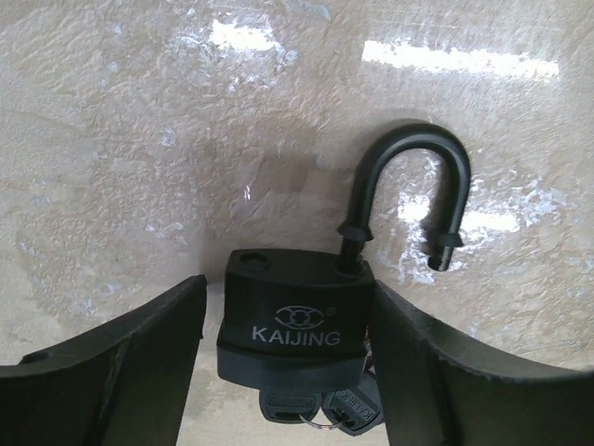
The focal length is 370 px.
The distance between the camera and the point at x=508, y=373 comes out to 0.060 m.
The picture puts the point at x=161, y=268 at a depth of 0.152 m.
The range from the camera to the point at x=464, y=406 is 0.060 m.
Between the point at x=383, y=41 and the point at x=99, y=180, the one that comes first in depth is the point at x=383, y=41.
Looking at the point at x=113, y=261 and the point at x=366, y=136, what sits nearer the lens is the point at x=366, y=136.
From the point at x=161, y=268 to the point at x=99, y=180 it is 0.041 m.
